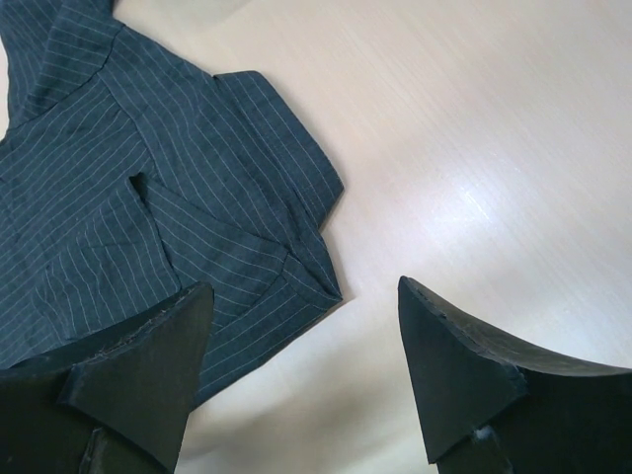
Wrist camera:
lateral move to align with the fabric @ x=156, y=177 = left: 148 mm
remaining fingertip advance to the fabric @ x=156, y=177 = 204 mm
